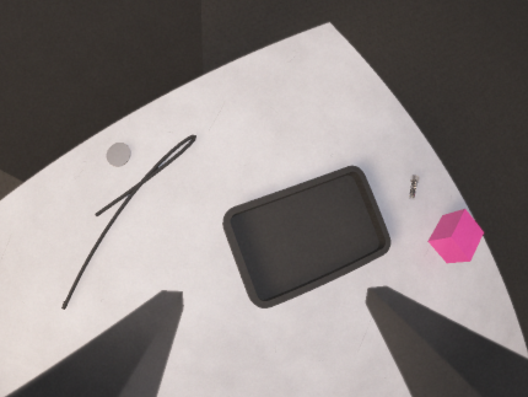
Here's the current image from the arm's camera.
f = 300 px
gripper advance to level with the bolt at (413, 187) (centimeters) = 16
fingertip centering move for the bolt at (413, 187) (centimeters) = 15 to the right, 2 up
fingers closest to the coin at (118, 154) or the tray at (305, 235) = tray
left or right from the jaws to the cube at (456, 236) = right
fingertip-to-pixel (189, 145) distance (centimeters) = 18
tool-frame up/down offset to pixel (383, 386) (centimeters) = 16 down
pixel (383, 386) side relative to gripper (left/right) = right
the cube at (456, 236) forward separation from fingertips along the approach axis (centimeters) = 12
